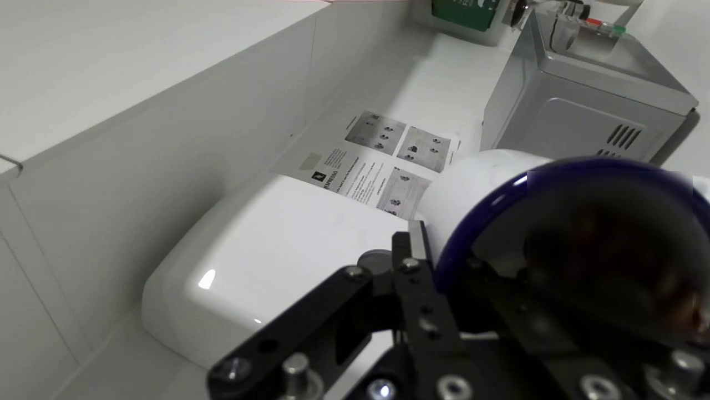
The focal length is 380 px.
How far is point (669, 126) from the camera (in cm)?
60.8
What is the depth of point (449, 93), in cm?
121.8
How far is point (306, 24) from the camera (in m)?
0.655
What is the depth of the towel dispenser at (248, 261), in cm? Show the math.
Actual size ≈ 29.2 cm
Endpoints: (147, 329), (344, 198)
Apparent size = √((344 − 147)² + (329 − 198)²) = 237 px
Distance = focal length × actual size / apparent size = 380 × 29.2 / 237 = 46.8 cm
